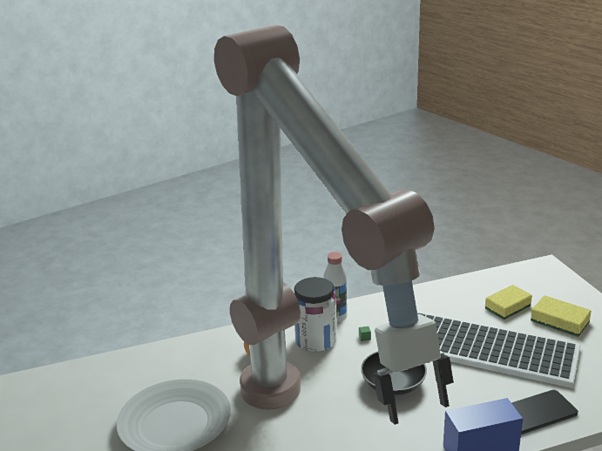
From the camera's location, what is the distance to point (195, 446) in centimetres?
127.7

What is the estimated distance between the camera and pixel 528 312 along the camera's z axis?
1615mm

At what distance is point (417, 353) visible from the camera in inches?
40.73

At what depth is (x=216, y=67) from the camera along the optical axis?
1118mm

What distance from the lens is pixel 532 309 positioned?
157.1 centimetres

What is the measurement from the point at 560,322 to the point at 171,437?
0.806 meters

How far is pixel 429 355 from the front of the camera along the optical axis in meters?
1.041

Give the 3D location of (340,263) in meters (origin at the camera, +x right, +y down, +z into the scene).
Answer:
(0.081, 0.078, 1.564)

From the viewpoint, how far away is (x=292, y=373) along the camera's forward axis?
1.409 metres

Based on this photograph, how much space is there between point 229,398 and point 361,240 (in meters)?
0.543

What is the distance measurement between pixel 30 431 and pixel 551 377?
0.948 m

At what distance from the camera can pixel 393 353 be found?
102.5 centimetres

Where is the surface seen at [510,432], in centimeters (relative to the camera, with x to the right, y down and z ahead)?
(33.9, 33.5, 121.9)

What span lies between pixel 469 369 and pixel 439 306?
22.0 cm

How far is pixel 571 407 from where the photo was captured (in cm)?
133.4

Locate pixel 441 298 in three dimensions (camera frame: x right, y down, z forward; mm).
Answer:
(311, 162, 1677)

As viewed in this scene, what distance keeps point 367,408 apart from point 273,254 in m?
0.347

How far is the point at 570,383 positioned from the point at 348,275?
1.593m
